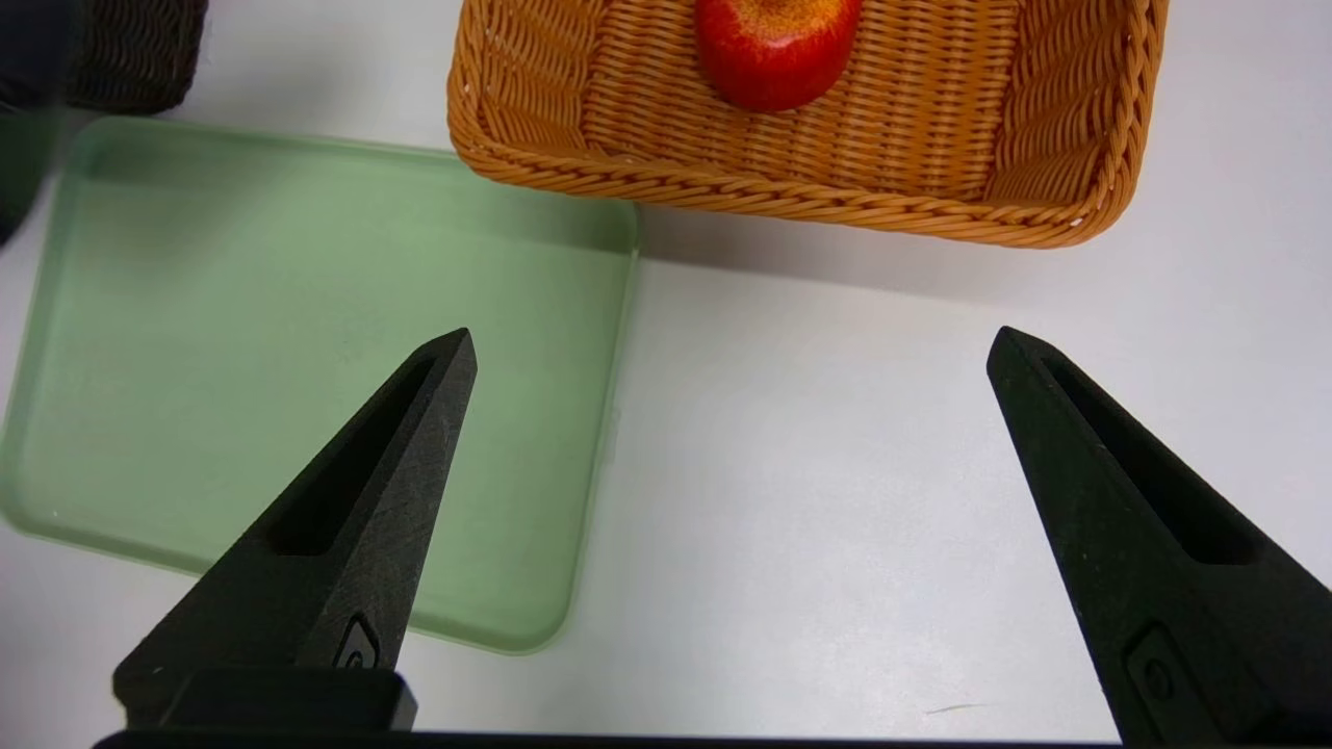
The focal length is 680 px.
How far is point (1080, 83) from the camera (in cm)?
28.9
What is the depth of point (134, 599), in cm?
40.8
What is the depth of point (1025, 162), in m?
0.32
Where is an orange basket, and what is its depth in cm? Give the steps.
Location: (792, 198)
Endpoints: (449, 124), (1150, 124)
Size in the image = 1150 - 449 = 701 px
Physical size: about 29.1 cm
Distance = focal length * physical size / size in the image = 680 * 29.1 / 701 = 28.2 cm
